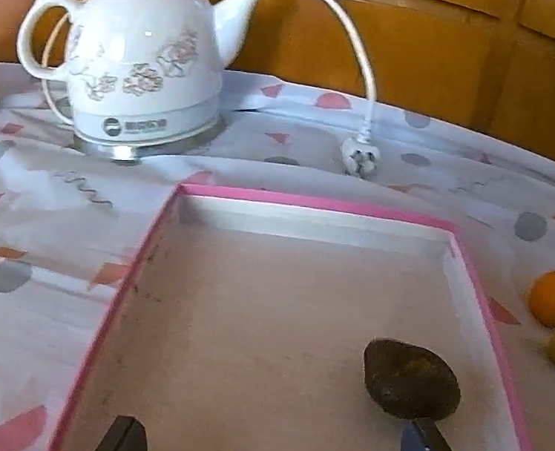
How far away from the viewer does the tray at x=496, y=334 sit?
20.5cm
How far away from the viewer does the surface at x=194, y=171 sit?
34.5cm
How far away from the viewer does the surface at x=317, y=179 sit?
34.3cm
